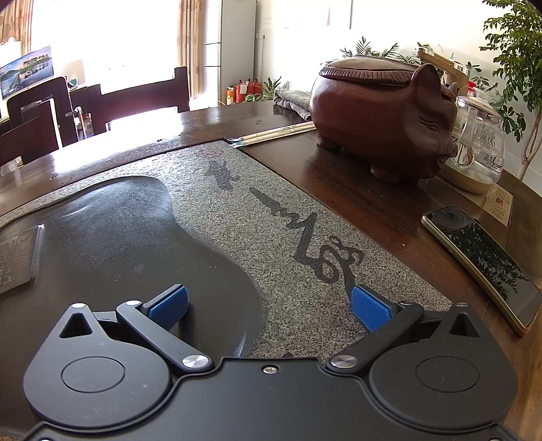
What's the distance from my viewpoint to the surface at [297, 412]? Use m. 0.04 meters
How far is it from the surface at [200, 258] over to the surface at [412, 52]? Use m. 2.07 meters
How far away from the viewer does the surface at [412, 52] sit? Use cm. 134 centimeters
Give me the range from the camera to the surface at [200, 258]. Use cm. 18 centimeters
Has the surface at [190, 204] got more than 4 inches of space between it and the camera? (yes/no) Yes
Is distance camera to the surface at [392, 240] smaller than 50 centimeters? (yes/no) Yes
